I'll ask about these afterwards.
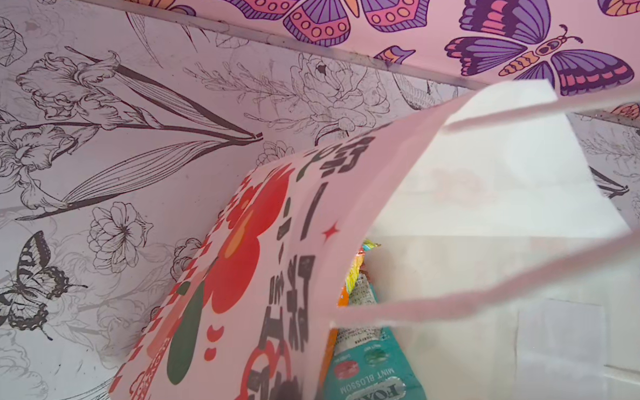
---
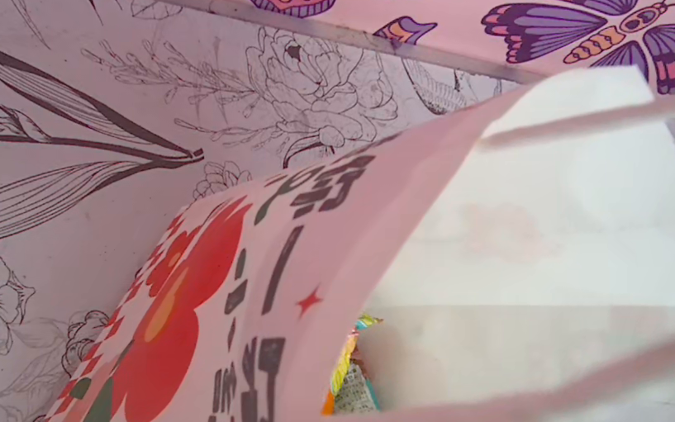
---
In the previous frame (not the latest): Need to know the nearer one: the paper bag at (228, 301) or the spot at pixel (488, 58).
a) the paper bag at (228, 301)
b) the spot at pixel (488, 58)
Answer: a
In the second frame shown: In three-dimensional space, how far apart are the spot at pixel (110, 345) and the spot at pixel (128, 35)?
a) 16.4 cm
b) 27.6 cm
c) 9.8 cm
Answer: b
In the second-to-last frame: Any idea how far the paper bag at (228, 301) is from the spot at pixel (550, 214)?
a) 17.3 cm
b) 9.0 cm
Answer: a
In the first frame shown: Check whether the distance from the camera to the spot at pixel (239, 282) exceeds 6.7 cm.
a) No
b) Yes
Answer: b
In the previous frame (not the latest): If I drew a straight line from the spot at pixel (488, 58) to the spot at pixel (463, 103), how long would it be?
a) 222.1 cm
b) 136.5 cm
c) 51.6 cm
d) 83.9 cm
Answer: c
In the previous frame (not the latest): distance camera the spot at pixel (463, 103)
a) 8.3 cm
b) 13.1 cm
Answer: b
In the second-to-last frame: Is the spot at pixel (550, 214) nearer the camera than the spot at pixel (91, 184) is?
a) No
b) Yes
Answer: b
